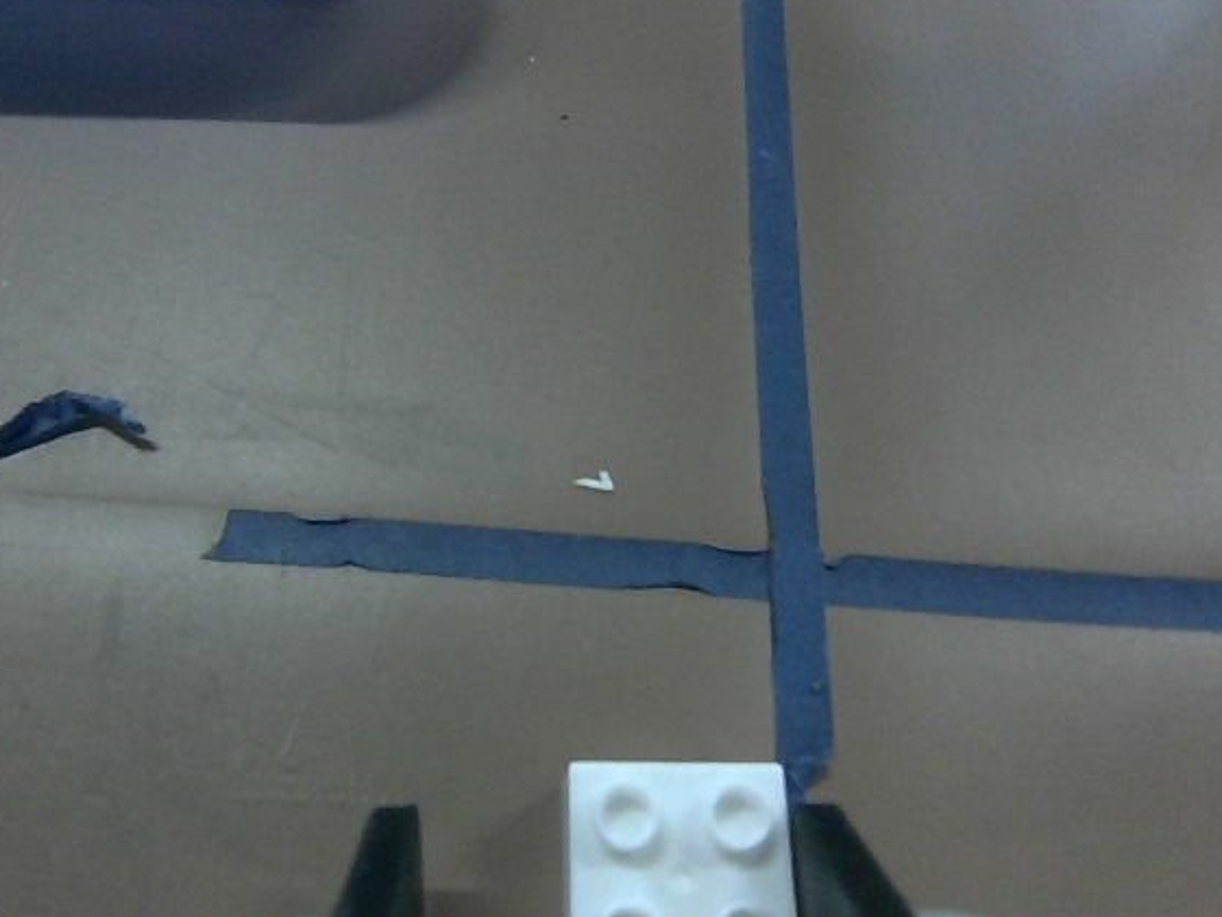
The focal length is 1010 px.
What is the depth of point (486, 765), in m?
0.17
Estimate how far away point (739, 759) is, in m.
0.17
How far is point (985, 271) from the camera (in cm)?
21.4
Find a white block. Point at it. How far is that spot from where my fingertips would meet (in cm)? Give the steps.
Where the fingertips would meet: pixel (603, 859), depth ≈ 16.0 cm
White block: pixel (682, 898), depth ≈ 14.2 cm
Ahead = object depth - fingertip depth = 14.2 - 16.0 = -1.8 cm
Right of the fingertips ≈ 1.0 cm
Down from the fingertips ≈ -0.1 cm
Straight-line distance = √(ahead² + right² + down²) = √((-1.8)² + 1.0² + (-0.1)²) = 2.1 cm
